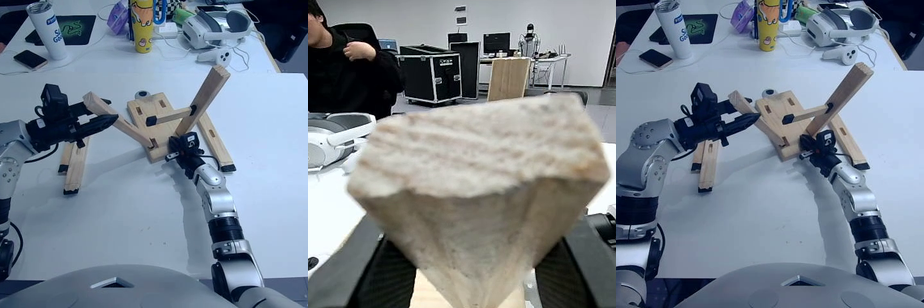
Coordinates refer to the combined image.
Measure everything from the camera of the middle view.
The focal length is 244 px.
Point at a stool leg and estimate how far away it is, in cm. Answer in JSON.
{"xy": [478, 185], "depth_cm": 4.5}
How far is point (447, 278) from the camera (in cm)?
8.6
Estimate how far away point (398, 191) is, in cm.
4.7
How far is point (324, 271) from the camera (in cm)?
5.6
